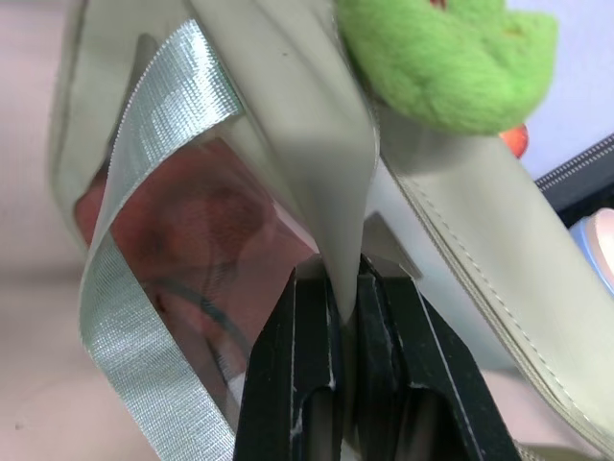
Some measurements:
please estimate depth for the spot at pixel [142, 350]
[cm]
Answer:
Roughly 11.4cm from the viewpoint.
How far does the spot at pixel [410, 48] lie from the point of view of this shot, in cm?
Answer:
7.6cm, roughly.
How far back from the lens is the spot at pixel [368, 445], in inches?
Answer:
The spot at pixel [368, 445] sits about 2.5in away.
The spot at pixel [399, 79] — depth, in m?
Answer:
Roughly 0.078m from the viewpoint.
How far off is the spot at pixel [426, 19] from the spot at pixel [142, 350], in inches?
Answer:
That's roughly 4.5in.
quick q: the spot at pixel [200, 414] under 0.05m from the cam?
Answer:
No.
